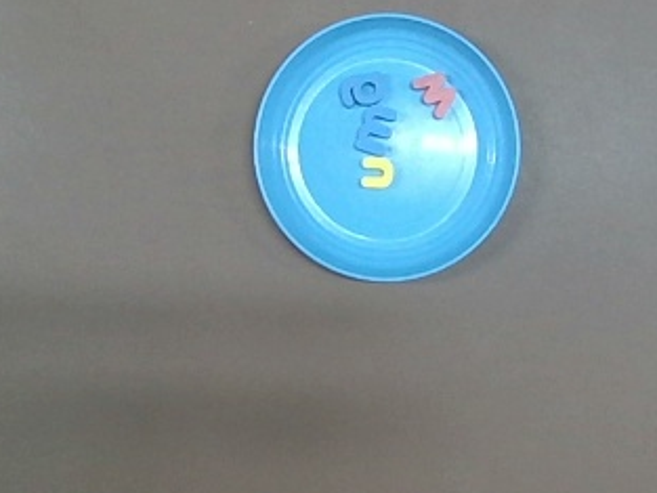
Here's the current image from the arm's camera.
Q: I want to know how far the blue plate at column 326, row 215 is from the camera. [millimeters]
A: 626 mm.
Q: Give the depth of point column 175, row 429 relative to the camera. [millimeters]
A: 654 mm.
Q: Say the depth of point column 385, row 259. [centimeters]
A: 61.4 cm.
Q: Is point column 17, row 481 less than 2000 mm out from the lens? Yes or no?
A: Yes.
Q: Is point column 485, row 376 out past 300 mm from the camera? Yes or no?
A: Yes.
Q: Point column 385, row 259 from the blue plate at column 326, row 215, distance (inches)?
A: 2.2 in.
